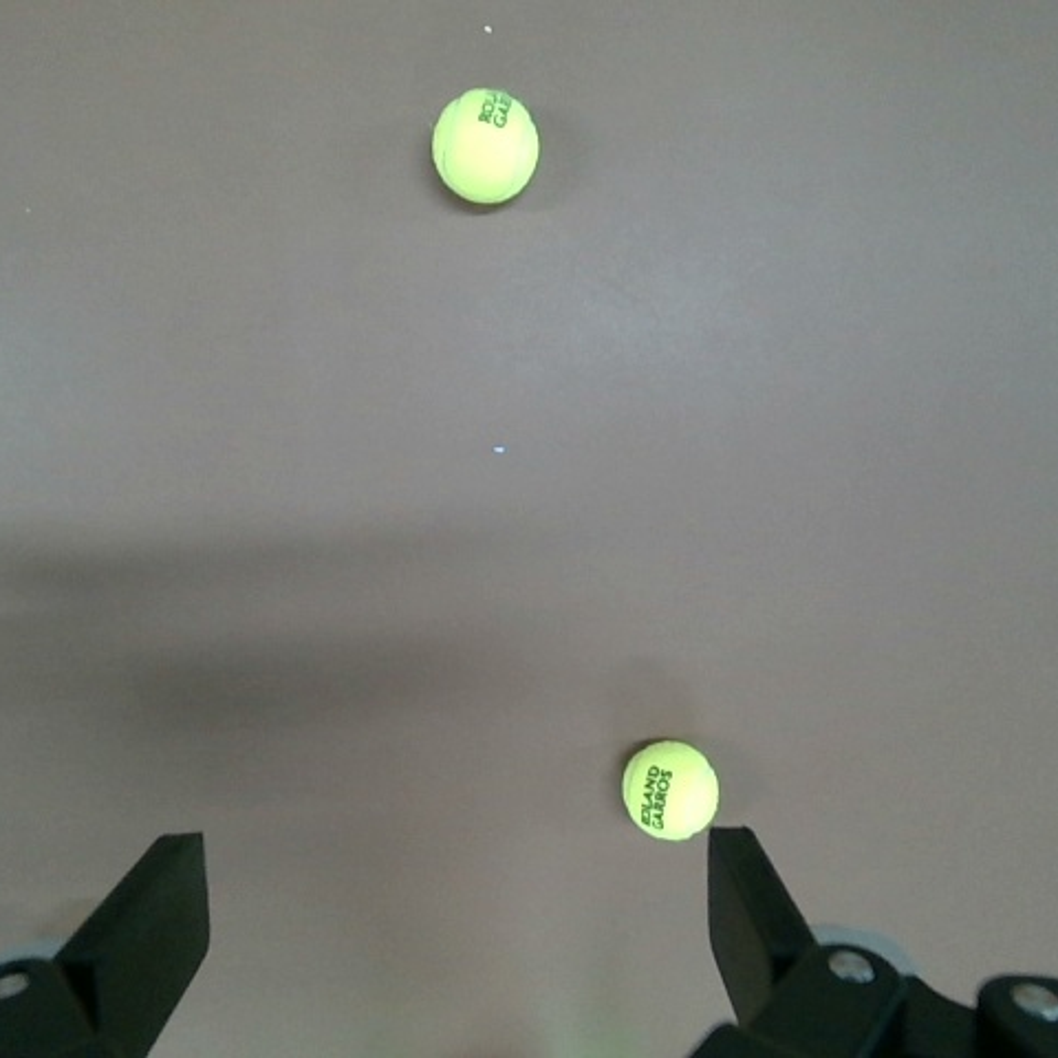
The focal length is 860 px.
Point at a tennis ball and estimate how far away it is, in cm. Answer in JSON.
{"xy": [488, 137], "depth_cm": 52.9}
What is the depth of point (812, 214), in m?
0.59
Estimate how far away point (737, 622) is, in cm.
63.6
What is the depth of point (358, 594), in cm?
62.8
